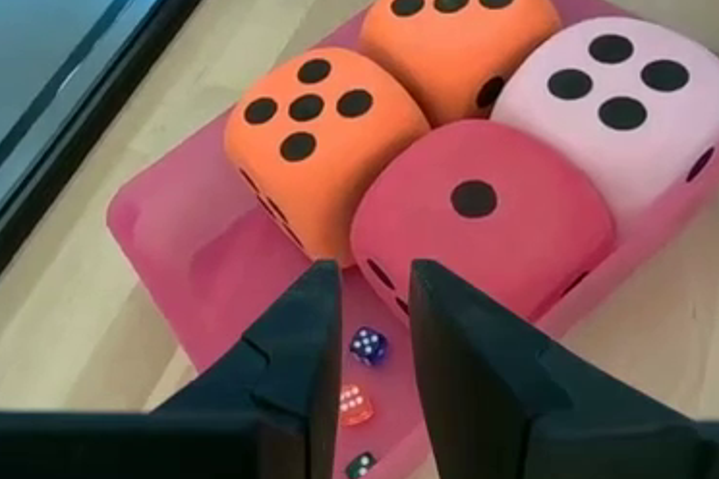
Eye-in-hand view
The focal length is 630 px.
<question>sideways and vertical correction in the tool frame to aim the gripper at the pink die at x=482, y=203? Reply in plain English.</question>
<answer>Go 5.8 cm right and 4.0 cm down.</answer>
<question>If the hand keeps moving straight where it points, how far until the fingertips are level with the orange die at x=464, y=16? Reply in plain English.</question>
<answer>22.0 cm.</answer>
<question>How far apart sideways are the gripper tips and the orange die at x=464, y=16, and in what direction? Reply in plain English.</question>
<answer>Maybe 6.6 cm right.</answer>
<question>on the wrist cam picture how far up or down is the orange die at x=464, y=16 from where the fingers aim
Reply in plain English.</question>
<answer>Moving 2.5 cm up aligns it.</answer>
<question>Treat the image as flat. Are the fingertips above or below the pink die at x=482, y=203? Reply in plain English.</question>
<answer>The fingertips appear below the pink die at x=482, y=203 in the image.</answer>
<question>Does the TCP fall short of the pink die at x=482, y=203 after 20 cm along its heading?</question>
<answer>No.</answer>
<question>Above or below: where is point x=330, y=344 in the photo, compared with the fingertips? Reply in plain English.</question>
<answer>In the photo, point x=330, y=344 is below the fingertips.</answer>
